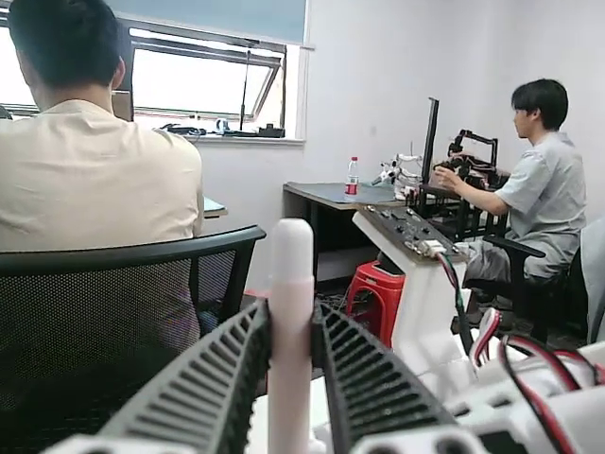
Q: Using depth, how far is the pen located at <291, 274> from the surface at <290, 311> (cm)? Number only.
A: 1.1
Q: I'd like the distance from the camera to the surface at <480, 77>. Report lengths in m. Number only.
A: 2.937
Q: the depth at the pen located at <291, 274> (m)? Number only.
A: 0.122
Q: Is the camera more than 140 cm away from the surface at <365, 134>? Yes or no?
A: yes
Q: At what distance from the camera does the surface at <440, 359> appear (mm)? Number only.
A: 176
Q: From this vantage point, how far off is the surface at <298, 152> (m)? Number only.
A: 2.446
